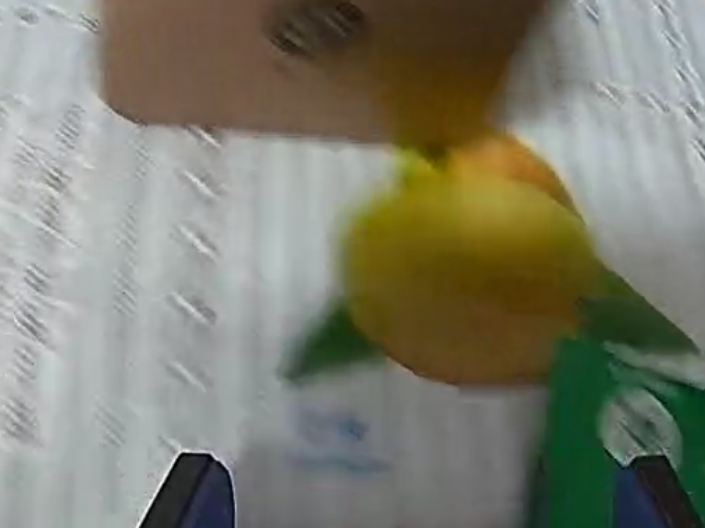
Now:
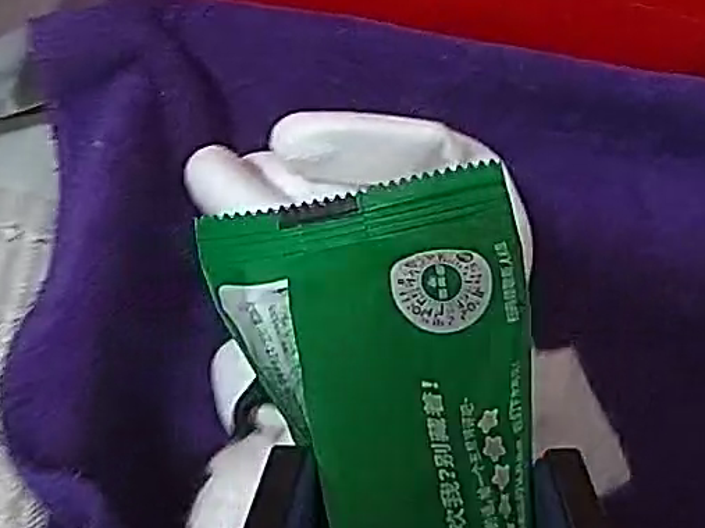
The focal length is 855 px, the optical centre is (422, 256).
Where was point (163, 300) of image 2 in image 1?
out of view
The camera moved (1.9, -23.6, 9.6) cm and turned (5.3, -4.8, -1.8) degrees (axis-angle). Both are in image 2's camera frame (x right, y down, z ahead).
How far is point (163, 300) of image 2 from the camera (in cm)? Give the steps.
Same point in image 1: out of view, so can't triangulate
Depth ≈ 19.0 cm
